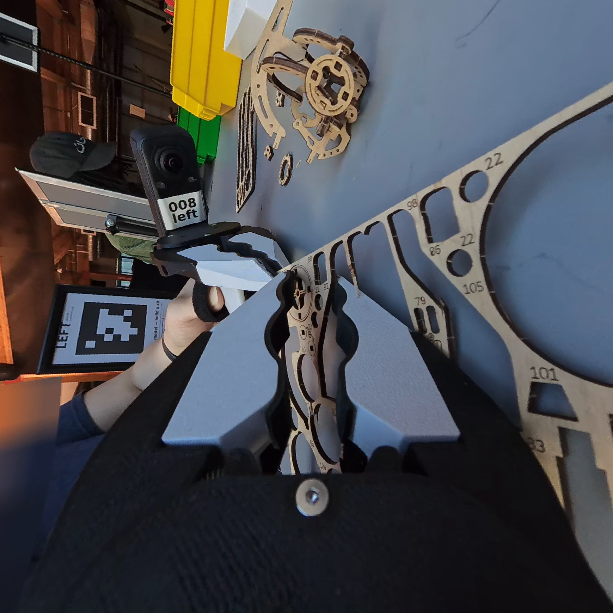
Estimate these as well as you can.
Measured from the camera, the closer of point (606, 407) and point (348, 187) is point (606, 407).
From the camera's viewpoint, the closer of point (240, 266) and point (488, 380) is point (488, 380).
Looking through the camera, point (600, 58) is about 6.1 centimetres away.
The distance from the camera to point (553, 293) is 6.8 centimetres.
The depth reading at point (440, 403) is 7.0 centimetres.
